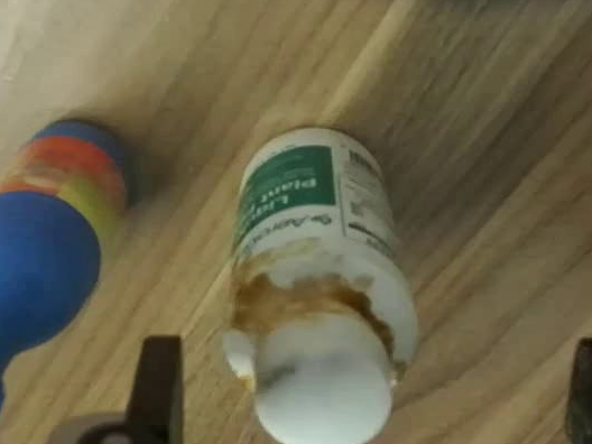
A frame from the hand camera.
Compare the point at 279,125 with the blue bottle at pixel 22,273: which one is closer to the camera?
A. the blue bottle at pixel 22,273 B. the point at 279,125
A.
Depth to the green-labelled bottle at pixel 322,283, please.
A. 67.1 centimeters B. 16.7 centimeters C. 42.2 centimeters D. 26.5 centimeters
B.
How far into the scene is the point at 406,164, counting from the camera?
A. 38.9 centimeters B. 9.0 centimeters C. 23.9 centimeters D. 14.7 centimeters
C.
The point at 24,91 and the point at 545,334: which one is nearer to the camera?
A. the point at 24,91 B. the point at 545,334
A.
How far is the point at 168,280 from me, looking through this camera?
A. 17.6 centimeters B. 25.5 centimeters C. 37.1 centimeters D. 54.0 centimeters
B.
